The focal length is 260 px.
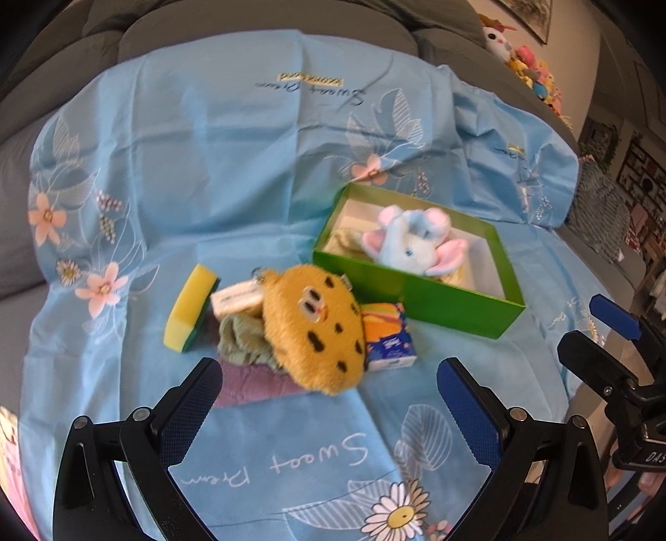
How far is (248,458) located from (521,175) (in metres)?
0.829

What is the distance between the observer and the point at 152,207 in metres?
0.320

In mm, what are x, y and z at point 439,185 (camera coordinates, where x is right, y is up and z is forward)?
(241, 218, 500)

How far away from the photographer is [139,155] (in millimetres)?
268

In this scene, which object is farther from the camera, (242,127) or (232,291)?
(242,127)

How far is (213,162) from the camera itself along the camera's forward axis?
322 millimetres

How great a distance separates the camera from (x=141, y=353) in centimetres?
23.7

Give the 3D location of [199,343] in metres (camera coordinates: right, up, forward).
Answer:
(-0.150, -0.067, 0.261)

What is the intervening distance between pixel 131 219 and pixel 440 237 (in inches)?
17.99

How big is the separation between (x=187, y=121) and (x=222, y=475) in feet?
1.431

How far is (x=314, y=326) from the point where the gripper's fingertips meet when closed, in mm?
85

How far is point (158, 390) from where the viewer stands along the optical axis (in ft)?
0.696

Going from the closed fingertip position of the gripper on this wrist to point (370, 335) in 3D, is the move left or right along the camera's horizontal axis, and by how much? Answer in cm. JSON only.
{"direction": "right", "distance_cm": 4.2}

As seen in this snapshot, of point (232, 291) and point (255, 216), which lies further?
point (255, 216)

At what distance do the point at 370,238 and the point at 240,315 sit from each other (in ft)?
0.630

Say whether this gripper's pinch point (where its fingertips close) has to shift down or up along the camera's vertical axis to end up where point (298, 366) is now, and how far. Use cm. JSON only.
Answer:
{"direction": "down", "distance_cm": 2.7}

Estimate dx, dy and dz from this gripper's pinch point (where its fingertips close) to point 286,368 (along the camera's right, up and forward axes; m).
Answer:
(-0.035, -0.031, 0.063)

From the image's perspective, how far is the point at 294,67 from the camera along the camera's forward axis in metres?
0.287

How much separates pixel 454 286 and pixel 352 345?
0.424 ft

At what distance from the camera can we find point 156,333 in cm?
26.0

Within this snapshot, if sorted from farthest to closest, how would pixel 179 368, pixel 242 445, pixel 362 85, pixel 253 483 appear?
pixel 362 85, pixel 179 368, pixel 242 445, pixel 253 483

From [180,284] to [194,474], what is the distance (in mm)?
250

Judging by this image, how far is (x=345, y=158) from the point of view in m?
0.372

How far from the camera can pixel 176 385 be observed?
222 mm

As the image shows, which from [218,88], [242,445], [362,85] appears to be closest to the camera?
[242,445]

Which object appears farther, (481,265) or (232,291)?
(481,265)

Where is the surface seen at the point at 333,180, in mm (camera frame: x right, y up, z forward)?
(4, 166, 387)
